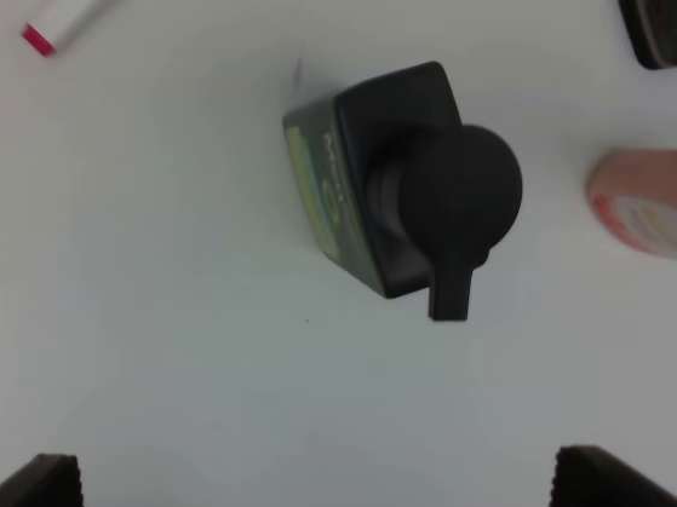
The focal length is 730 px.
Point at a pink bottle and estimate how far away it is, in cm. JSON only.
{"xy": [632, 186], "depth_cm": 30.0}
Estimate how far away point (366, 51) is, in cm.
31.0
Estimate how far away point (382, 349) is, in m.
0.339
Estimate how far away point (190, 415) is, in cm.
33.2
